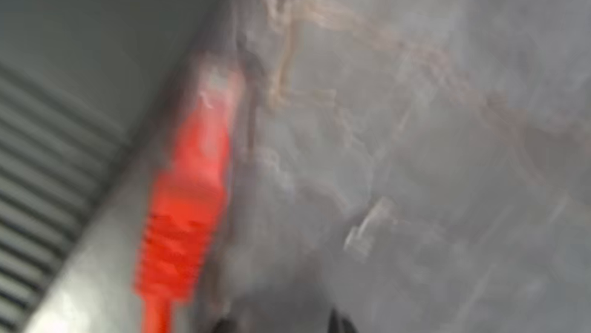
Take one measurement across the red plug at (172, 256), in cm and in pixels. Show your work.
Physical size ~ 1.4 cm
Opposite edges: (139, 249), (203, 263)
Size in pixels = sqrt((203 - 139)**2 + (263 - 249)**2) = 66 px
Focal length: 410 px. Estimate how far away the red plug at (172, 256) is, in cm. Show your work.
Depth = focal length * physical size / size in pixels = 410 * 1.4 / 66 = 8.7 cm
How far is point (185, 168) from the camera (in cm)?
8.8
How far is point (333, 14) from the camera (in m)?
0.091
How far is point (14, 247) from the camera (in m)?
0.085
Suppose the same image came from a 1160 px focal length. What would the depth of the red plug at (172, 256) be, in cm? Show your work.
Depth = focal length * physical size / size in pixels = 1160 * 1.4 / 66 = 24.6 cm
